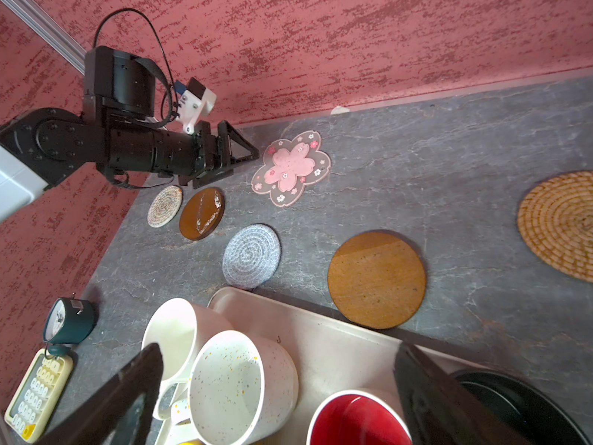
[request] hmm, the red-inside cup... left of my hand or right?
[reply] right
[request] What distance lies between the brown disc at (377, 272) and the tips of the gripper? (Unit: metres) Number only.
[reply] 0.238
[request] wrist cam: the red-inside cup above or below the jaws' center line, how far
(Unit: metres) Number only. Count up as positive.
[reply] -0.190
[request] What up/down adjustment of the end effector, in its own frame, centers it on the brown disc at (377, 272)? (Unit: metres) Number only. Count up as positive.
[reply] -0.100
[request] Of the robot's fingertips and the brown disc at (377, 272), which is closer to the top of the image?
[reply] the brown disc at (377, 272)
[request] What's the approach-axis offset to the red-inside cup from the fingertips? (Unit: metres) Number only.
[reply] 0.075
